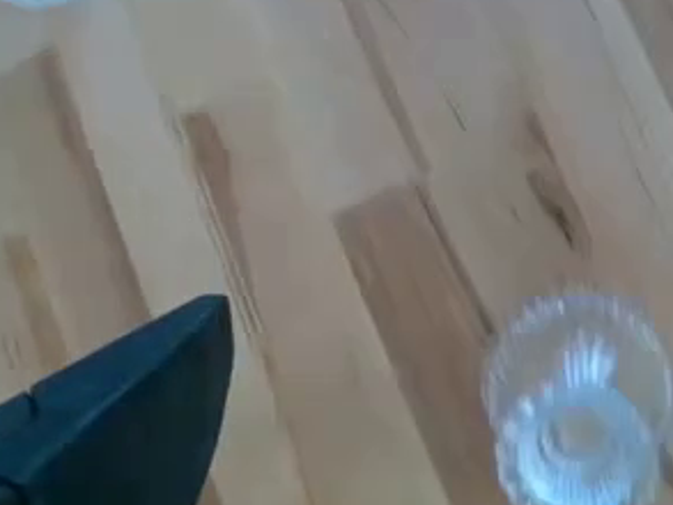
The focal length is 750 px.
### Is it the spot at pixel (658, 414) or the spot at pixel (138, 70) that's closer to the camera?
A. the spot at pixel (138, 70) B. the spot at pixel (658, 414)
B

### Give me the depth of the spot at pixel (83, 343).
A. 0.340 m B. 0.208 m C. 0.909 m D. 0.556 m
A

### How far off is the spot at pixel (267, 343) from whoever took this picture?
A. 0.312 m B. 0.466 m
A

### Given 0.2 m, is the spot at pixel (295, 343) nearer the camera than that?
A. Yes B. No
B

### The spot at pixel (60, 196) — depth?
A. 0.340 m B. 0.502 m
A

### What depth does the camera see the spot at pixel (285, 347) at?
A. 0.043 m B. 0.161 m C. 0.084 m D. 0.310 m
D

